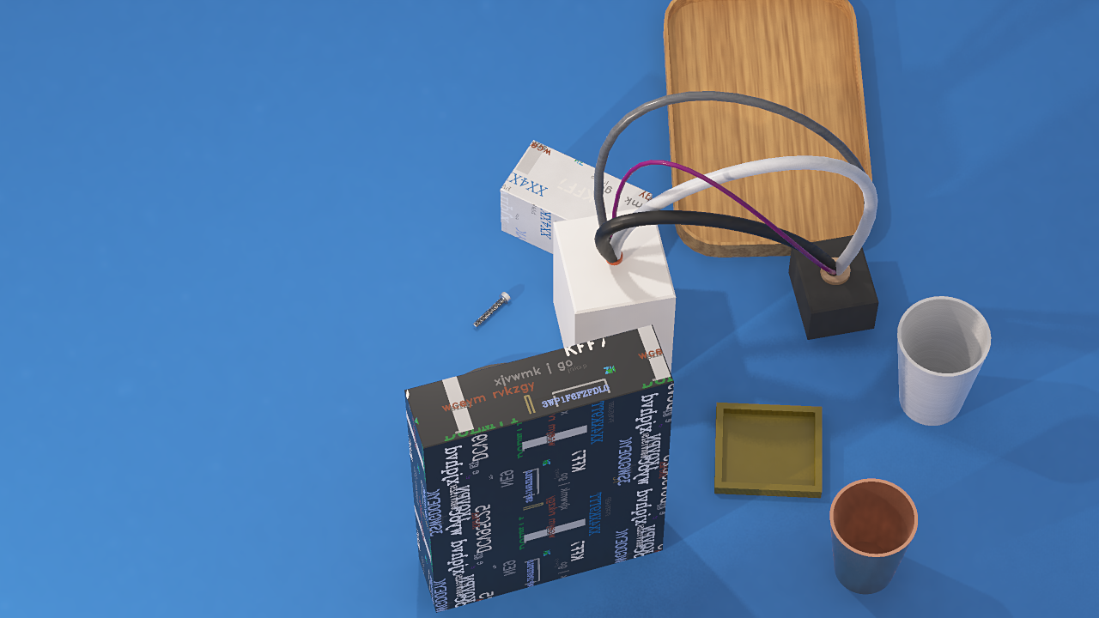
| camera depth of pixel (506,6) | 3.00 m |
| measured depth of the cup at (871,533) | 2.68 m |
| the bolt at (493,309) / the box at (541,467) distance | 0.35 m |
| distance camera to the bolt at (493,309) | 2.81 m |
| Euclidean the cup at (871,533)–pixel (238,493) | 0.57 m |
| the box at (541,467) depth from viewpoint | 2.48 m |
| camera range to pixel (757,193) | 2.88 m |
